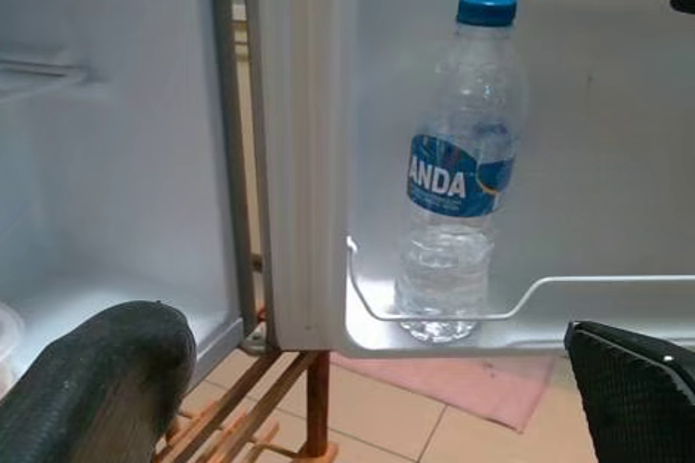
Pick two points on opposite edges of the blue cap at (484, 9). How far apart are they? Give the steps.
Actual size ≈ 2.8 cm
Edge pixels: (459, 9), (515, 9)
Size in the image = 515 - 459 = 56 px
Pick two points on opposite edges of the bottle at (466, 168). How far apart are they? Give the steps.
Actual size ≈ 5.9 cm
Edge pixels: (410, 157), (510, 177)
Size in the image = √((510 - 410)² + (177 - 157)²) = 102 px
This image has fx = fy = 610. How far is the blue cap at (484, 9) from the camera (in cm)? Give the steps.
Depth = focal length · actual size / size in the image = 610 · 2.8 / 56 = 30.5 cm
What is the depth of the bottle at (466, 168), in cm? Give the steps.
Depth = focal length · actual size / size in the image = 610 · 5.9 / 102 = 35.3 cm
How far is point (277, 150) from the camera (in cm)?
37.9
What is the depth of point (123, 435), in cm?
7.5
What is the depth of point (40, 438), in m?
0.060
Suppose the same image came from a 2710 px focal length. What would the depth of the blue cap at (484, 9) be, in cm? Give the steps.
Depth = focal length · actual size / size in the image = 2710 · 2.8 / 56 = 135.5 cm
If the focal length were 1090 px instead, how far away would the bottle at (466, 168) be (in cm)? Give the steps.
Depth = focal length · actual size / size in the image = 1090 · 5.9 / 102 = 63.0 cm
